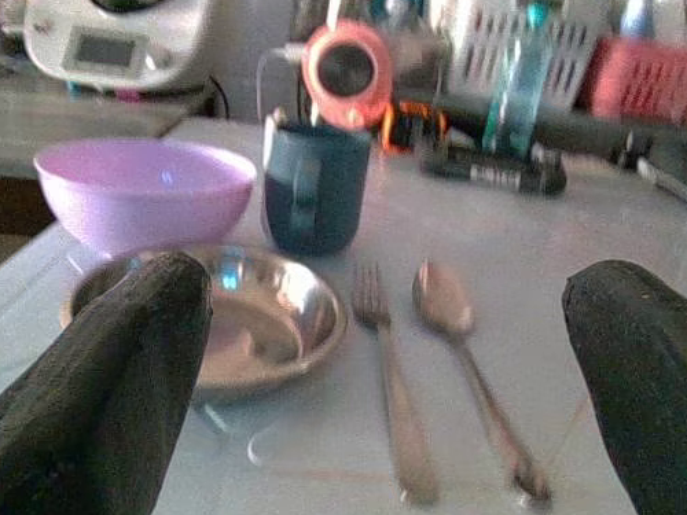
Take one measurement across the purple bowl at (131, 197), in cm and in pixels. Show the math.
Actual span ≈ 12.4 cm
Edges: (46, 197), (249, 197)
Span in pixels = 249 - 46 = 203 px
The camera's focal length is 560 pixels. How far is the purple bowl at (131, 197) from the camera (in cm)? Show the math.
Distance from the camera = focal length · actual span / span in pixels = 560 · 12.4 / 203 = 34.2 cm
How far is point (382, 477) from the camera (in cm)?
23.3
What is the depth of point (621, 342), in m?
0.082
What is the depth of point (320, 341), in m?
0.287
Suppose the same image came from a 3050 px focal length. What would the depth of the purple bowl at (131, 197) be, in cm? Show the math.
Distance from the camera = focal length · actual span / span in pixels = 3050 · 12.4 / 203 = 186.3 cm
